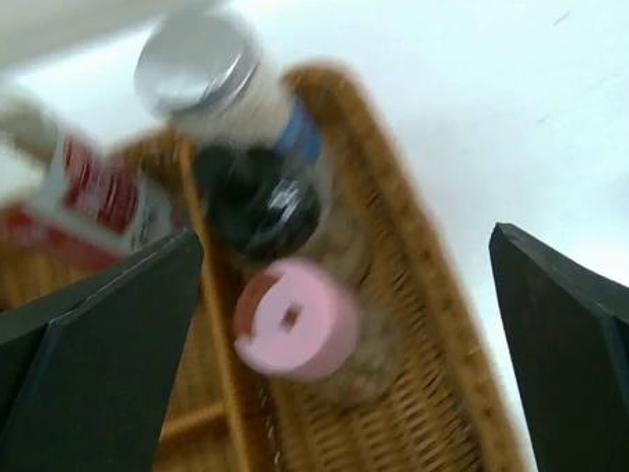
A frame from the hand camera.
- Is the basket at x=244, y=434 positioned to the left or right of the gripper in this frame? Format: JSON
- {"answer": "left"}
